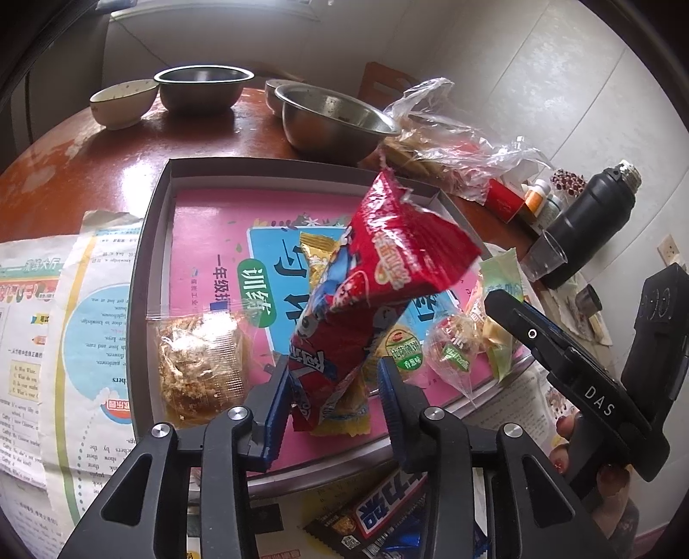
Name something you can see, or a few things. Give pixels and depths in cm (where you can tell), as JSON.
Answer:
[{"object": "tray", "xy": [149, 258], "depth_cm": 12.6}, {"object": "newspaper", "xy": [52, 344]}, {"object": "red snack bag", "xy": [383, 267], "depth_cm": 6.4}]

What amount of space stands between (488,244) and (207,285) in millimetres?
370

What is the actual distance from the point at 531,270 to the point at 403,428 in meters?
0.413

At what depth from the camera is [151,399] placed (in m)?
0.092

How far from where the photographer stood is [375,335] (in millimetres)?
76

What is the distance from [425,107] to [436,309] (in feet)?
1.070

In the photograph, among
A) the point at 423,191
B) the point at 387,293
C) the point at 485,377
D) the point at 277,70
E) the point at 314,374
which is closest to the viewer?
the point at 387,293

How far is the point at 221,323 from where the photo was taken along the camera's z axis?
11.4cm

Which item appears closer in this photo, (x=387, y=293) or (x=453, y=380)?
(x=387, y=293)

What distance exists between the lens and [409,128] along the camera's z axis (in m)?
0.330

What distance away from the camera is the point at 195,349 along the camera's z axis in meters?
0.101

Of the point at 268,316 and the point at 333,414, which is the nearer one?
the point at 333,414

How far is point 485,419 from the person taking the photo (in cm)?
17.9

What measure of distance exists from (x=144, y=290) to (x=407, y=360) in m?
0.149

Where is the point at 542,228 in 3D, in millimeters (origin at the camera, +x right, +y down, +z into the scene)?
(474, -154, 473)

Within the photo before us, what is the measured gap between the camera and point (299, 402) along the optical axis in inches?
4.27

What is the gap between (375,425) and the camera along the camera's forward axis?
0.139 meters

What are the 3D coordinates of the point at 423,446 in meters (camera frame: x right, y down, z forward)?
(0.025, 0.045, 0.066)
